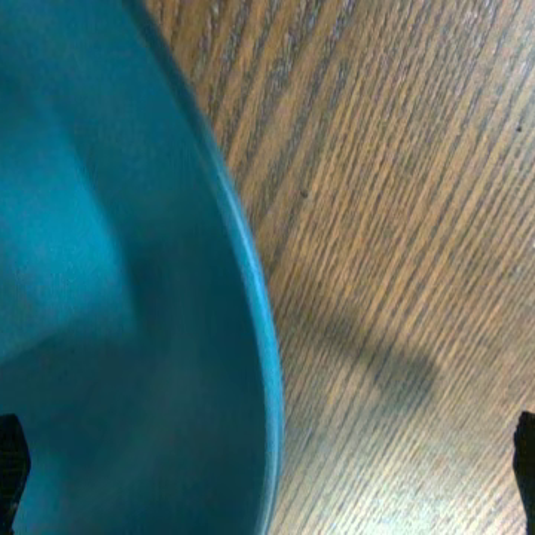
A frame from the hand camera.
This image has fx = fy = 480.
I need to line up with the blue bowl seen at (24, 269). How far sideways? Report lengths in meters. Return JSON. Count right as positive. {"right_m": -0.056}
0.017 meters forward along the gripper axis — would that still leave it short of the blue bowl? Return JSON. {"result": true}
